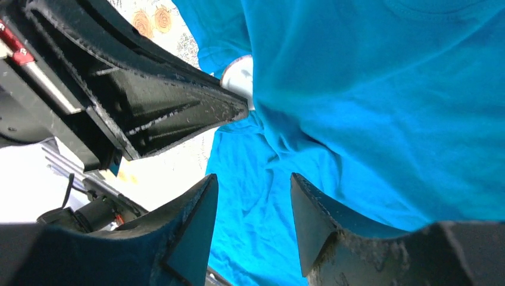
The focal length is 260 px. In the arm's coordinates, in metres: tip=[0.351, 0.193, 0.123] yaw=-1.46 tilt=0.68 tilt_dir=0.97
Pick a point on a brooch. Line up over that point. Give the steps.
Brooch: pixel (241, 78)
Where the gripper would land: (320, 118)
Offset right in the picture ≈ -0.029 m
Offset up in the picture ≈ 0.047 m
Picture right, in the arm's axes = (cos(yaw), sin(yaw)) = (cos(-1.46), sin(-1.46)) = (0.111, -0.994)
Picture up, in the arm's axes = (-sin(yaw), cos(yaw)) = (0.994, 0.111)
Move = offset right × picture right + offset up × picture up = -0.029 × (0.111, -0.994) + 0.047 × (0.994, 0.111) = (0.043, 0.034) m
Goal = tip + move = (0.351, 0.193) + (0.043, 0.034) = (0.394, 0.227) m
Length of the move = √(0.043² + 0.034²) = 0.055 m
Already lined up (within 0.02 m)? 0.055 ≥ 0.02, so no
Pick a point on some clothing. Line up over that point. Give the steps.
Clothing: pixel (369, 107)
Where the gripper would land: (320, 118)
Offset right in the picture ≈ 0.040 m
Offset up in the picture ≈ 0.017 m
Picture right, in the arm's axes = (cos(yaw), sin(yaw)) = (cos(-1.46), sin(-1.46)) = (0.111, -0.994)
Picture up, in the arm's axes = (-sin(yaw), cos(yaw)) = (0.994, 0.111)
Move = offset right × picture right + offset up × picture up = 0.040 × (0.111, -0.994) + 0.017 × (0.994, 0.111) = (0.021, -0.038) m
Goal = tip + move = (0.351, 0.193) + (0.021, -0.038) = (0.372, 0.155) m
Length of the move = √(0.021² + (-0.038)²) = 0.043 m
Already lined up (within 0.02 m)? 0.043 ≥ 0.02, so no
